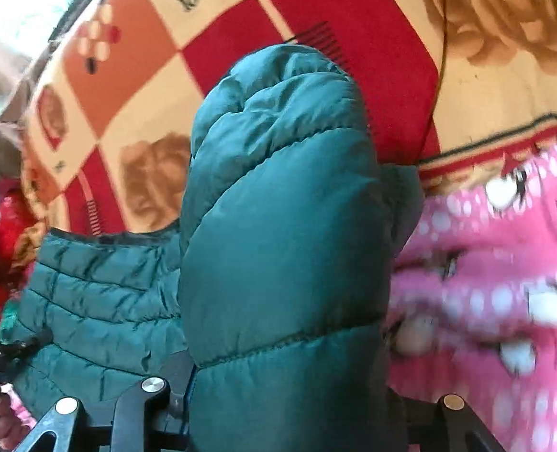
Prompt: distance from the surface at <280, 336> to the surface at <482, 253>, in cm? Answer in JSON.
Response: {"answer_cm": 21.1}

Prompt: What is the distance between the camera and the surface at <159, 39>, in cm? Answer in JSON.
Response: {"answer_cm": 33.0}

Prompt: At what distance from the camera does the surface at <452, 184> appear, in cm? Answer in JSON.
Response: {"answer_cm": 24.2}

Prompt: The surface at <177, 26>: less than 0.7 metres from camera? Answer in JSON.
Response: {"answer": true}

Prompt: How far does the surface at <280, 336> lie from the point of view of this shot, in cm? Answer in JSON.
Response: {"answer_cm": 7.2}

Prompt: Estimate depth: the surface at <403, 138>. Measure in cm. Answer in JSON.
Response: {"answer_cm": 26.5}

